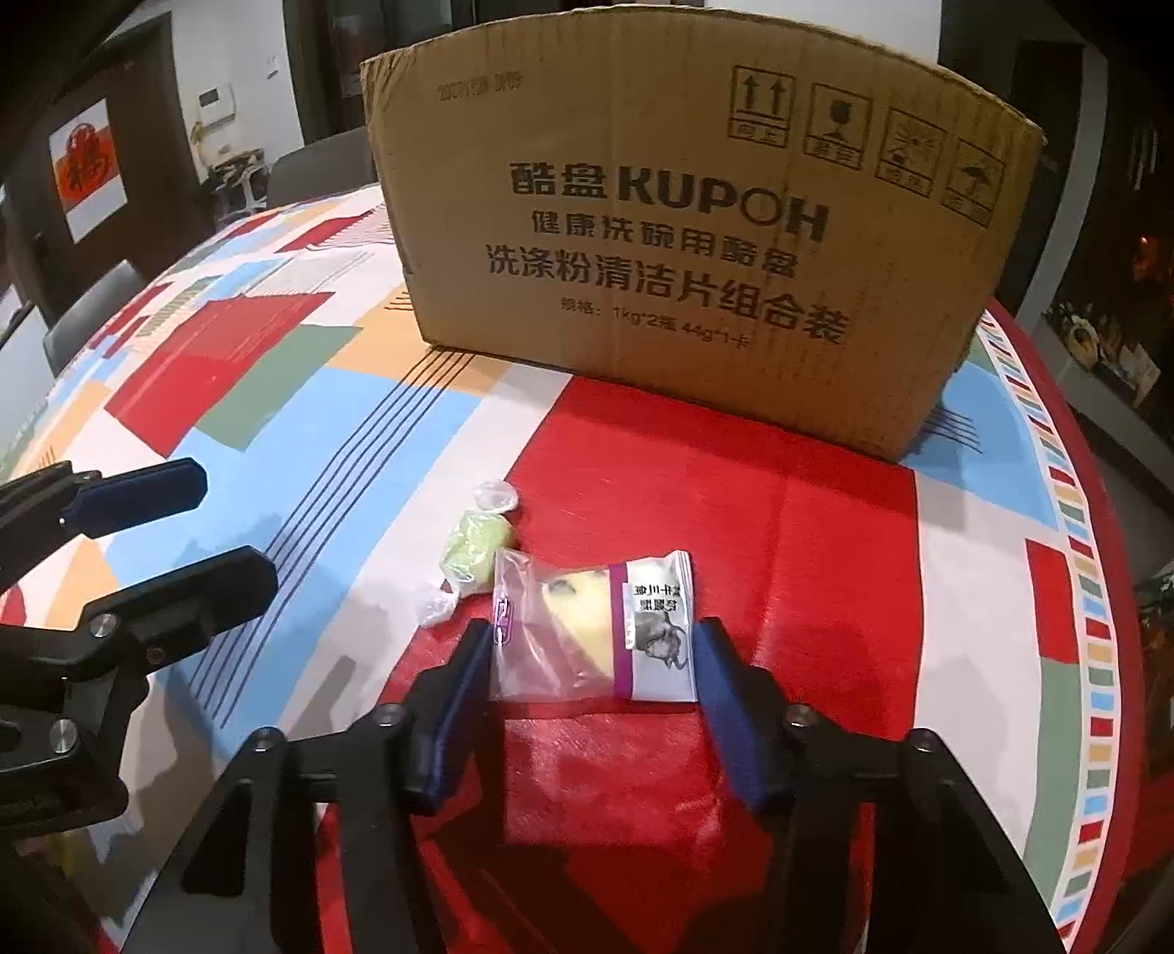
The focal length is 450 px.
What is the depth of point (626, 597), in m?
0.116
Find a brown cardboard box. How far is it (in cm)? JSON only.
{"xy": [760, 216], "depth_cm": 10.8}
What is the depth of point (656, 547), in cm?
14.5
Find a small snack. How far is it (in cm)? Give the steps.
Position in the image: (605, 630)
Edges: (494, 624), (690, 626)
Apparent size = sqrt((690 - 494)**2 + (626 - 624)**2) = 196 px
Real size ~ 5.2 cm
Distance = focal length * real size / apparent size = 450 * 5.2 / 196 = 11.9 cm
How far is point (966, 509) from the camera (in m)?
0.149
